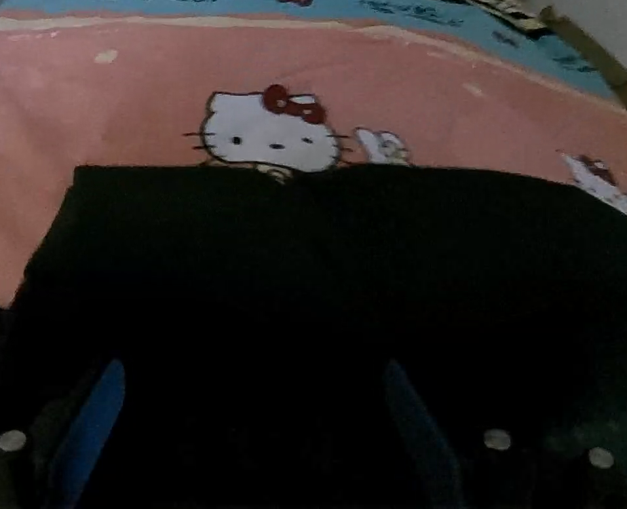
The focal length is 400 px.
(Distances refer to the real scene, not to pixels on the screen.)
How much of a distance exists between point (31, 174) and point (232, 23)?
0.41 meters

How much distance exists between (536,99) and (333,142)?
52.4 centimetres

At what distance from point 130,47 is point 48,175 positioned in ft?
0.86

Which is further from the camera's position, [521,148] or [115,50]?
[521,148]

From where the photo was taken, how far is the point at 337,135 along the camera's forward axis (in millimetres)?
399

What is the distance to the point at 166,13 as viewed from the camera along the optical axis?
21.13 inches

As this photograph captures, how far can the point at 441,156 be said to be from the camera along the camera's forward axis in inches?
16.82

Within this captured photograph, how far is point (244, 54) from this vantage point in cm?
46.8

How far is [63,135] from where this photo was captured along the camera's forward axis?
29.9 centimetres

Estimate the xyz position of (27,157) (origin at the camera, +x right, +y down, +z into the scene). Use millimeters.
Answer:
(-240, -84, 273)

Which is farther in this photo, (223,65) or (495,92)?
(495,92)

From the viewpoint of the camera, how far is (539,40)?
890mm

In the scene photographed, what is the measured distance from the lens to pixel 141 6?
54.4cm

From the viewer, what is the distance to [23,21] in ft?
1.50

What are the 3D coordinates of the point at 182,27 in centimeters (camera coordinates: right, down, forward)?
(-18.1, -33.4, 49.8)

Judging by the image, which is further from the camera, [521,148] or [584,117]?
[584,117]

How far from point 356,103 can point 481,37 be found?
22.77 inches
